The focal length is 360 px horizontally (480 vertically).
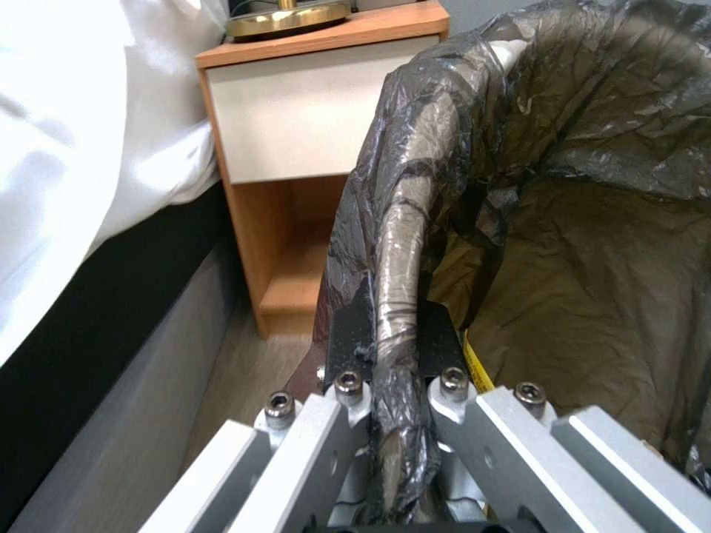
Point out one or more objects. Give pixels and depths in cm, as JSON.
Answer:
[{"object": "nightstand", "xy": [310, 141], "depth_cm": 59.6}]

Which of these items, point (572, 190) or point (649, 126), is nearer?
point (649, 126)

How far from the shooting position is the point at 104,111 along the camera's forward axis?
1.042ft

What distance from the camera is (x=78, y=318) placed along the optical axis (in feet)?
1.285

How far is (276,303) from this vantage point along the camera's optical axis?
75.0 cm

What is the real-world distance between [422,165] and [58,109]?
32.4cm

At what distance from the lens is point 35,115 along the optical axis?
28.2cm

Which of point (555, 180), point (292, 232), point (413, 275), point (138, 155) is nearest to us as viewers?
point (413, 275)

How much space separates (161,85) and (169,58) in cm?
4.1

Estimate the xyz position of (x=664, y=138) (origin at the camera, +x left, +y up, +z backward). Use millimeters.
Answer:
(-131, 42, -149)

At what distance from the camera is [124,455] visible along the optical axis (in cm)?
44.7

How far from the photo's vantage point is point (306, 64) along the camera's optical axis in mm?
551

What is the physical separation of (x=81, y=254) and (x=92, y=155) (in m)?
0.065

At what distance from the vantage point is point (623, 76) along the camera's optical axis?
0.136 meters

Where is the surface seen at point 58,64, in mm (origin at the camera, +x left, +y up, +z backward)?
(241, 126, -291)

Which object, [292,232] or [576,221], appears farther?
[292,232]

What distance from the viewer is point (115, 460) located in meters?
0.432

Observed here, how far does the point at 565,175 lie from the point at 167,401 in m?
0.570
